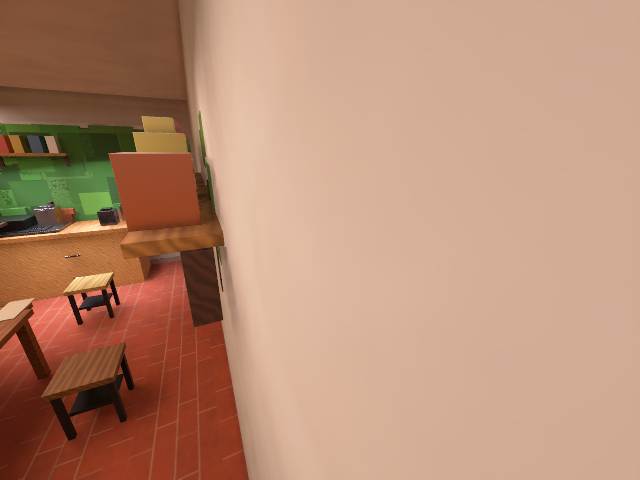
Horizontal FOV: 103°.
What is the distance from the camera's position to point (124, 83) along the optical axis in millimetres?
3202

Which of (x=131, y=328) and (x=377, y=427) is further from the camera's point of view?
(x=131, y=328)

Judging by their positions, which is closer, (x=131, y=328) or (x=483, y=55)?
(x=483, y=55)

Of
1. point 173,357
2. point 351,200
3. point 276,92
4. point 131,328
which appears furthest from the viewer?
point 131,328

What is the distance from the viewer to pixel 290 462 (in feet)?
0.846

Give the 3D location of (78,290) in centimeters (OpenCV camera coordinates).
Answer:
(-286.7, 60.0, 304.4)

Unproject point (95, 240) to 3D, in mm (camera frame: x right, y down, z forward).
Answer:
(-3283, 7, 3750)

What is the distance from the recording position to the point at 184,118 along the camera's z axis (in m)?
4.363

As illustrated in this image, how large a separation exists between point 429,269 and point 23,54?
3.736 meters

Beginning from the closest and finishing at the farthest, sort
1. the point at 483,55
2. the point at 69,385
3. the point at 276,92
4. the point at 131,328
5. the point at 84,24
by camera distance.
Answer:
the point at 483,55 < the point at 276,92 < the point at 84,24 < the point at 69,385 < the point at 131,328

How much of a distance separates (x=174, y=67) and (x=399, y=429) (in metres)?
3.368

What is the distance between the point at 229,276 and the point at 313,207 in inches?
25.49

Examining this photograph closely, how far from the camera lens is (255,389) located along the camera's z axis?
18.87 inches

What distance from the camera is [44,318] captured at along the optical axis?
10.802ft

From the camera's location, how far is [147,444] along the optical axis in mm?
1908

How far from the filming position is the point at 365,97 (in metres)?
0.073

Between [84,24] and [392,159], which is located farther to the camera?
[84,24]

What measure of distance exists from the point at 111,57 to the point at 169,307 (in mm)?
2858

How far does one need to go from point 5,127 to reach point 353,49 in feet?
18.566

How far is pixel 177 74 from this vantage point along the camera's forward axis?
9.138 ft

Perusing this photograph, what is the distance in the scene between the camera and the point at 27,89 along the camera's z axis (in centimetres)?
351.0

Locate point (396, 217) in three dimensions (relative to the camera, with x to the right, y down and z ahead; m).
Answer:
(0.020, -0.006, 0.069)

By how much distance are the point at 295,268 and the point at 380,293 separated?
8.3cm
